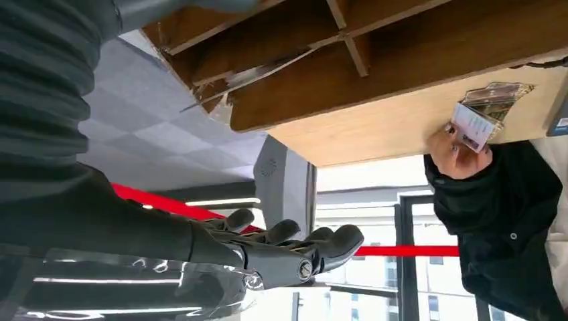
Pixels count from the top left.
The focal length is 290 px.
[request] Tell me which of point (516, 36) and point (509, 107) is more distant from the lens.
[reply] point (509, 107)
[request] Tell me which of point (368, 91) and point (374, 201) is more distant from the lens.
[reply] point (374, 201)
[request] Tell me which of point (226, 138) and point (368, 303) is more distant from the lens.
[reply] point (368, 303)
